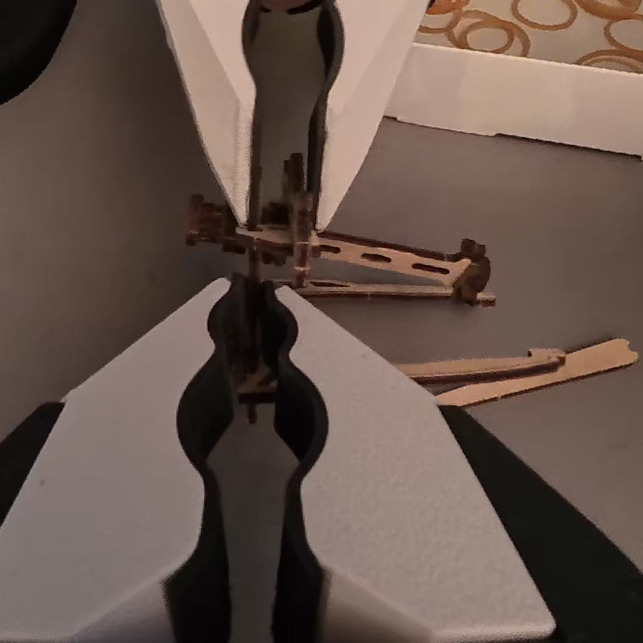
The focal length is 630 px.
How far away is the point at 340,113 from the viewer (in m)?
0.138

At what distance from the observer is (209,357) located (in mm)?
103

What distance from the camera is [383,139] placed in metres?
0.249

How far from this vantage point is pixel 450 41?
0.281 meters

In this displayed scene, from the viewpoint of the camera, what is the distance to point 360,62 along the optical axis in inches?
5.49

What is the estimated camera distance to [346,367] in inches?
4.07

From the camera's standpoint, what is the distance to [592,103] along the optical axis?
0.767 feet
